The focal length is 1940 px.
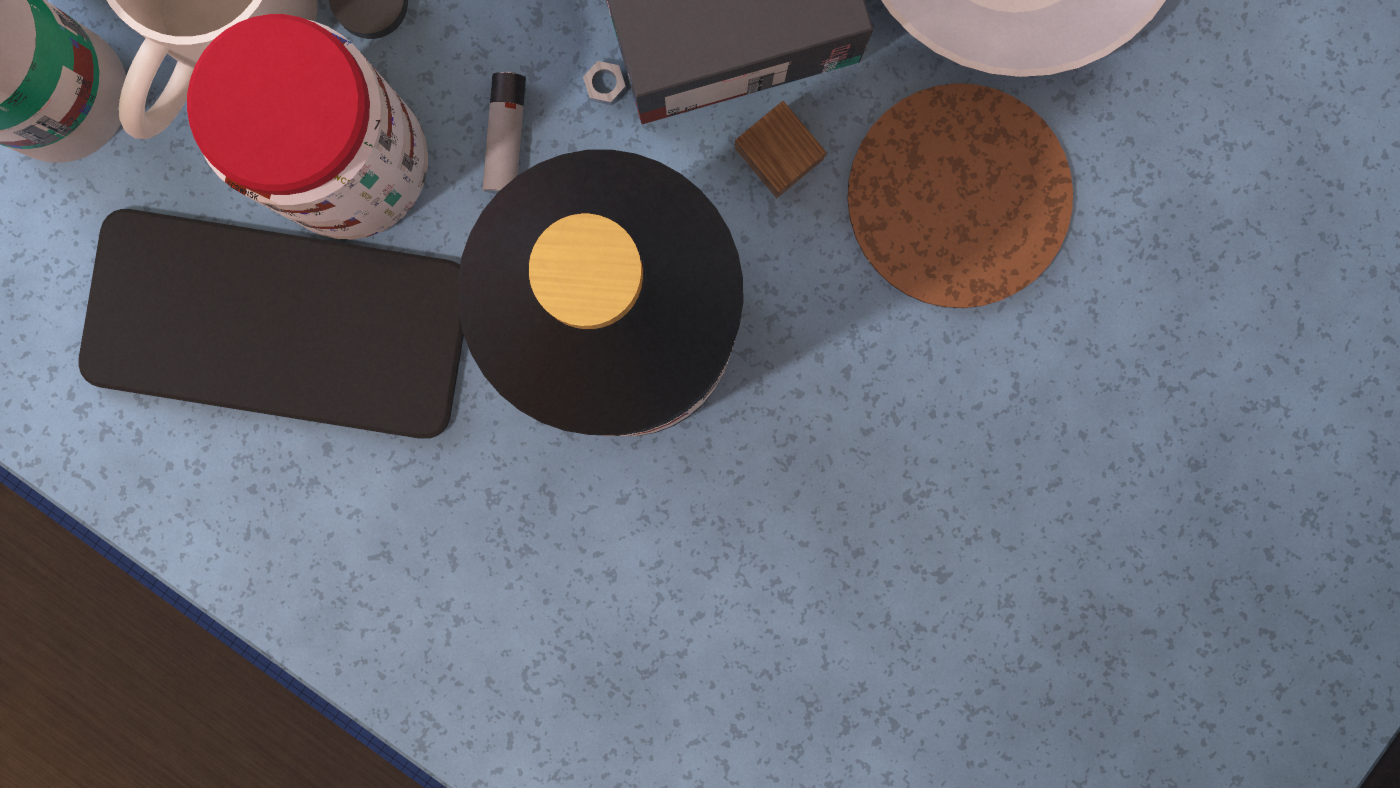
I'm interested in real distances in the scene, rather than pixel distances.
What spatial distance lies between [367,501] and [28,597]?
0.62 metres

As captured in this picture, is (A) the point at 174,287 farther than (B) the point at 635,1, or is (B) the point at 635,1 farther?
(A) the point at 174,287

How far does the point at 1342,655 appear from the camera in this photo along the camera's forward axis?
2.702ft

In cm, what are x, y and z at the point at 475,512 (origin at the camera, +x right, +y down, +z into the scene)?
(-9.6, 5.0, 82.5)

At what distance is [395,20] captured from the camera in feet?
2.69

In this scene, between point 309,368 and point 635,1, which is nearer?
point 635,1

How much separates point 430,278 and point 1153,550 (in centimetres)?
32.8

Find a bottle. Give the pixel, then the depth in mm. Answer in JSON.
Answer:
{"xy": [601, 294], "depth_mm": 516}

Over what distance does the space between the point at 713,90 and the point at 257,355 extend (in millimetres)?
222

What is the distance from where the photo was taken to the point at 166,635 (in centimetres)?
149.2

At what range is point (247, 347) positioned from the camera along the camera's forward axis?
81.9 centimetres

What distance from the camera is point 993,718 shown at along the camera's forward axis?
0.82m

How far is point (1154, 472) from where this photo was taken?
825 millimetres

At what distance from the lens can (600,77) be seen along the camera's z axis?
2.721 feet

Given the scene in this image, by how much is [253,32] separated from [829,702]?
363mm

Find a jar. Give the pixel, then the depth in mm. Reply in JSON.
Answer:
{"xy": [306, 126], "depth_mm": 682}

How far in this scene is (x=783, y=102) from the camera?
2.646ft

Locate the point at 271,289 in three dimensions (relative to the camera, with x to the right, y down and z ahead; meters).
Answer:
(-0.181, -0.044, 0.819)
